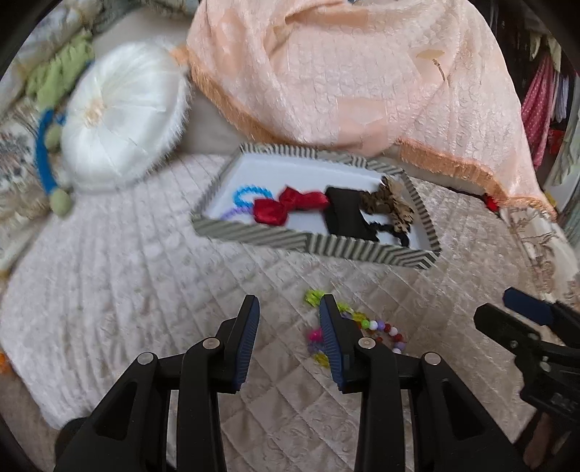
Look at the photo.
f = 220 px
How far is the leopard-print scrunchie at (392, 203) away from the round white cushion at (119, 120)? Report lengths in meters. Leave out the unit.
0.526
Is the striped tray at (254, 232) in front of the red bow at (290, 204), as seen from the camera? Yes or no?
Yes.
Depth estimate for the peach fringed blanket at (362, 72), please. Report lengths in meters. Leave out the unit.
0.337
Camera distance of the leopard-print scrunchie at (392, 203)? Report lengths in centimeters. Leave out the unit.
32.6
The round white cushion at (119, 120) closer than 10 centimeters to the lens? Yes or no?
No.
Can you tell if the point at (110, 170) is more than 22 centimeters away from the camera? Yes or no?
Yes.
